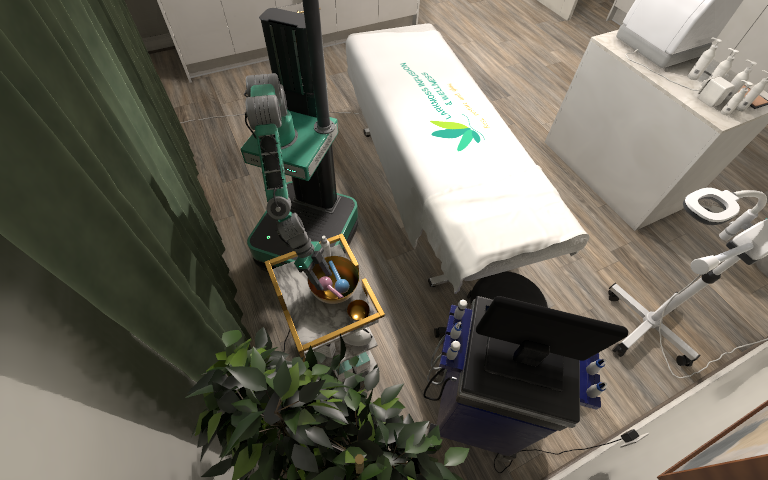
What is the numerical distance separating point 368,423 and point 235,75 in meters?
3.391

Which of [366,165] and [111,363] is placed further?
[366,165]

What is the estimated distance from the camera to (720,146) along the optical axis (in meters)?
2.119

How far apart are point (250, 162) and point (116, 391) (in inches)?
43.28

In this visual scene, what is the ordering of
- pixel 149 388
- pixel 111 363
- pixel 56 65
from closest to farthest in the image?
pixel 56 65, pixel 111 363, pixel 149 388

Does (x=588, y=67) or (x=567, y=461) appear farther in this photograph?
(x=588, y=67)

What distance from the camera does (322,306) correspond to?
1.523 metres

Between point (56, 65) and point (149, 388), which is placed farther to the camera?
point (149, 388)

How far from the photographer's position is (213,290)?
142.6cm

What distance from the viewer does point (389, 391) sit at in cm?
87.0

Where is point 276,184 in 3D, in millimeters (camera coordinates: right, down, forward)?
(-341, -176, 1316)

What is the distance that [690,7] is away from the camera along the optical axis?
80.57 inches

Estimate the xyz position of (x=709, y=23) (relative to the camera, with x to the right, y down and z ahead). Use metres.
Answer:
(1.648, -1.096, 2.101)

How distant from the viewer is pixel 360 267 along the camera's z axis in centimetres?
240.4

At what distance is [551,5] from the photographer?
4.198 metres

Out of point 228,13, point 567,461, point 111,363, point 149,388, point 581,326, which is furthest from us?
point 228,13

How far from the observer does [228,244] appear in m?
2.468

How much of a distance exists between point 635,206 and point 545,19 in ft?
8.317

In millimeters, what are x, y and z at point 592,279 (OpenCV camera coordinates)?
(1208, 229, 2404)

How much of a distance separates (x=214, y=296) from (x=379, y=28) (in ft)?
10.654

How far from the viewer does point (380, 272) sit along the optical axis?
238.8 cm

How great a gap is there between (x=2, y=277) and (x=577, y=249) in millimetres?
1807

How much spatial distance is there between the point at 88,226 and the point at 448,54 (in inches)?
92.31
